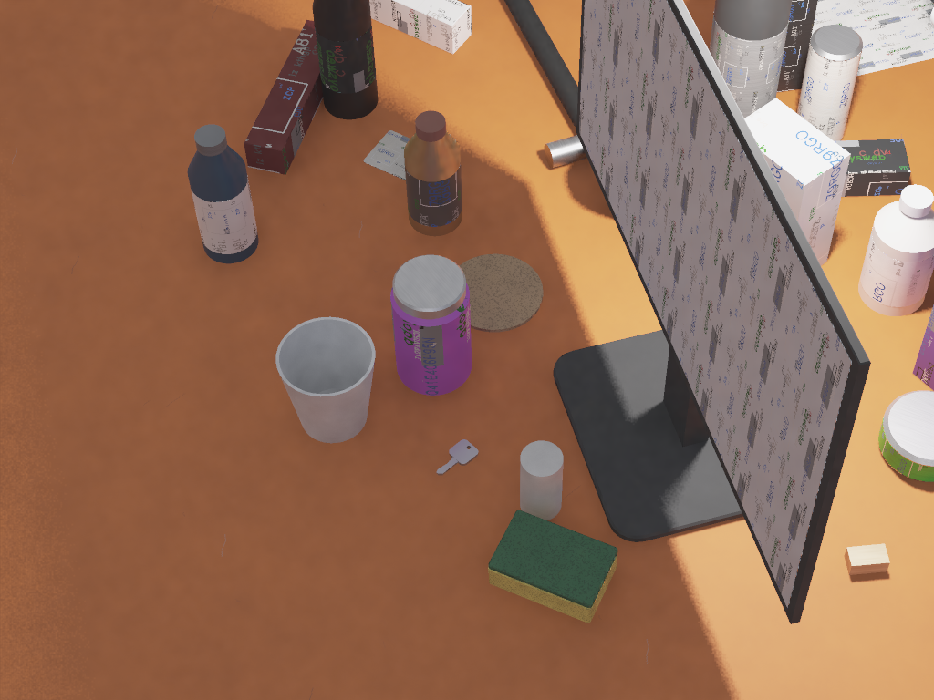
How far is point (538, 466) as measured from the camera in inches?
61.08

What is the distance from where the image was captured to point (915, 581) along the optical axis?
155.9 centimetres

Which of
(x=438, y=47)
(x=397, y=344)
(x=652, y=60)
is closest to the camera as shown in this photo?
(x=652, y=60)

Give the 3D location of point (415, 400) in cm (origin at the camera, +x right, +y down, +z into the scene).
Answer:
(-5.0, 4.9, 168.9)

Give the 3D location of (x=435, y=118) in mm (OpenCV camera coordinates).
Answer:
(-31, -228, 1722)

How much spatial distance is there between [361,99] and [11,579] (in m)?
0.645

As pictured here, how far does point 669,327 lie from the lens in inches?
60.92

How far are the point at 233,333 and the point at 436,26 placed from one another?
451 mm

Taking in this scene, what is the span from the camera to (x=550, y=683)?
150.7cm

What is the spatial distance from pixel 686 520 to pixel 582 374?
0.616 feet

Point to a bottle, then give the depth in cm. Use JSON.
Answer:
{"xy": [222, 198], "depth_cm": 171.8}

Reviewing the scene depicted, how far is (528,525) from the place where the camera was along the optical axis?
5.129 feet

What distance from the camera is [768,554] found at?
1411 millimetres

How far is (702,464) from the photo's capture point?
162.6 cm

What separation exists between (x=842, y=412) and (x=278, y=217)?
2.692ft

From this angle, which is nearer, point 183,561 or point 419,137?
point 183,561

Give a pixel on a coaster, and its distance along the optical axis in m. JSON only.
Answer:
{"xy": [502, 292], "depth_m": 1.762}

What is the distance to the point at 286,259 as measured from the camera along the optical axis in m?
1.799

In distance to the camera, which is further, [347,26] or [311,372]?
[347,26]
